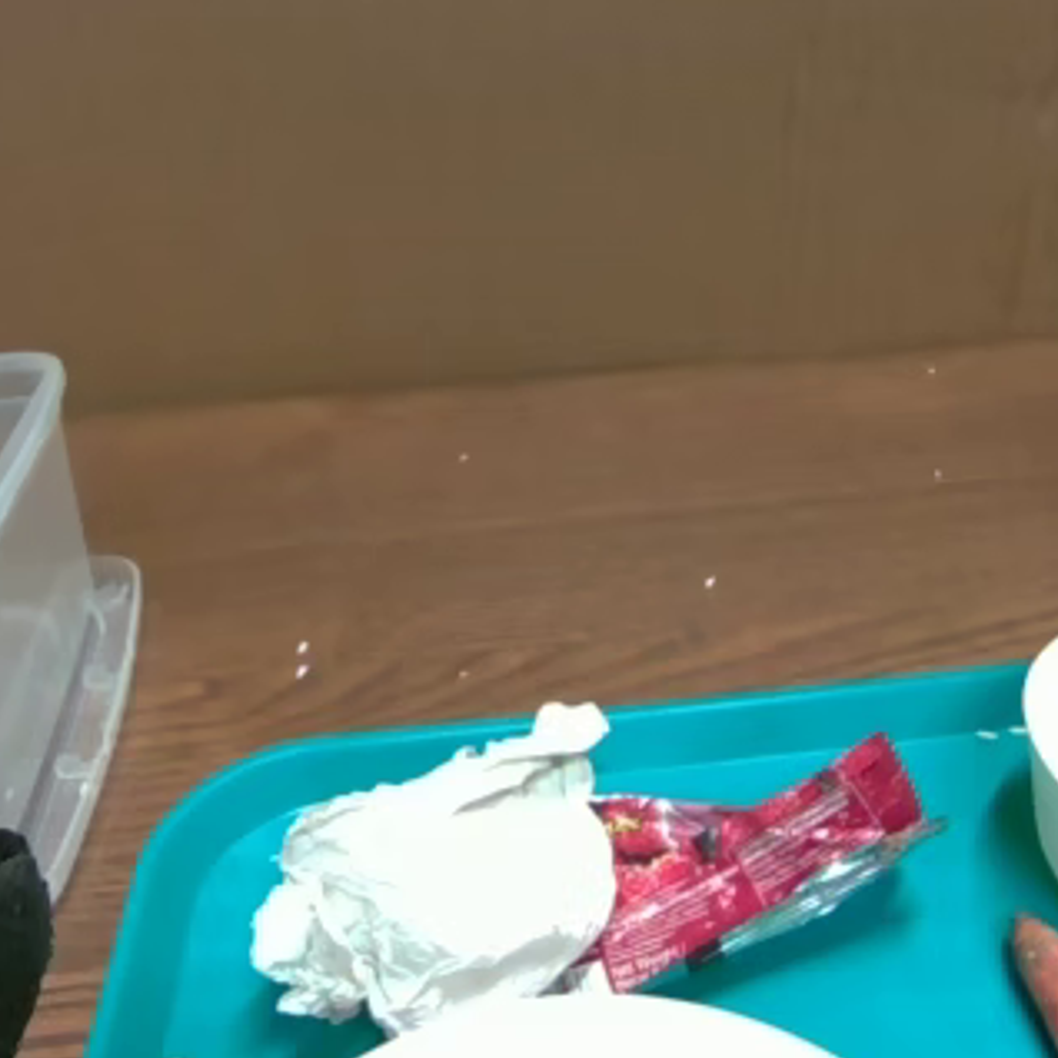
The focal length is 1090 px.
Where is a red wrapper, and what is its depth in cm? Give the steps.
Location: (730, 873)
Edges: (616, 893), (908, 782)
Size in the image = √((908 − 616)² + (893 − 782)²) = 312 px
Physical size ≈ 8.1 cm
Depth = focal length × physical size / size in the image = 1090 × 8.1 / 312 = 28.3 cm
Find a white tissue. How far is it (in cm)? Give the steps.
Location: (440, 903)
Edges: (261, 971), (600, 824)
Size in the image = √((600 − 261)² + (971 − 824)²) = 369 px
Physical size ≈ 8.9 cm
Depth = focal length × physical size / size in the image = 1090 × 8.9 / 369 = 26.3 cm
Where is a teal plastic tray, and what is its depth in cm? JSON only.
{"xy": [883, 983], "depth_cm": 27.1}
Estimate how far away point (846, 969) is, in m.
0.275
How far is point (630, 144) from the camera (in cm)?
56.4
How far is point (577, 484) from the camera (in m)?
0.511
